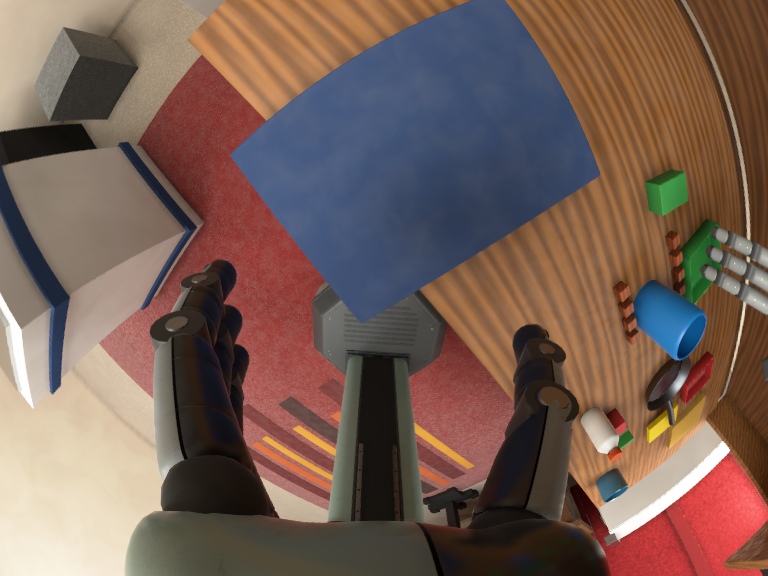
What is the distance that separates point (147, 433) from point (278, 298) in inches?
87.39

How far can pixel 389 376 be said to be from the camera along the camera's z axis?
3.292ft

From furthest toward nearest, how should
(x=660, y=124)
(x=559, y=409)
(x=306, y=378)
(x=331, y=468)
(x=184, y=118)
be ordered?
1. (x=331, y=468)
2. (x=306, y=378)
3. (x=184, y=118)
4. (x=660, y=124)
5. (x=559, y=409)

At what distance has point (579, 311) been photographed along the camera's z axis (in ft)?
1.293

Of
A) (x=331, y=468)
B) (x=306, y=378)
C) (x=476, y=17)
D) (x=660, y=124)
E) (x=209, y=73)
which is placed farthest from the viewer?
(x=331, y=468)

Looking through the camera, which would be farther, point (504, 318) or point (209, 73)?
point (209, 73)

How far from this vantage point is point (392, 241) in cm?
29.8

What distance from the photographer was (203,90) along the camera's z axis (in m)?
0.885

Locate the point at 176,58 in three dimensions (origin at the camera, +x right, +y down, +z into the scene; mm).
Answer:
(-941, -1041, 805)

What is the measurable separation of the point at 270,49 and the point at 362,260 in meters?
0.280

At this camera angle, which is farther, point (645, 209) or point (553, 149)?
point (645, 209)

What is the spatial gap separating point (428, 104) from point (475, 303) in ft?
0.840

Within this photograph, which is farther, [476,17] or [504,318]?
[504,318]

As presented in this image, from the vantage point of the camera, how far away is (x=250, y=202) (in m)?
1.104

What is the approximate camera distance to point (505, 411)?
1.627 m

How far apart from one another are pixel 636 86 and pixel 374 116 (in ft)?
1.325

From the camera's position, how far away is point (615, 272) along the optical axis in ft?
1.204

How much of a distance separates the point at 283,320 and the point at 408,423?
79.7 cm

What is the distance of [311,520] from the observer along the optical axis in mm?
2393

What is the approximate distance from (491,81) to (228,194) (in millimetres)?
1163

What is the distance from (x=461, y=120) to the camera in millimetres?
247

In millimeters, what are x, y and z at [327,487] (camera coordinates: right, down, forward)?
(-461, 1626, 1992)

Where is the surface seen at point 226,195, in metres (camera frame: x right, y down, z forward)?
(-0.668, -0.392, 1.086)
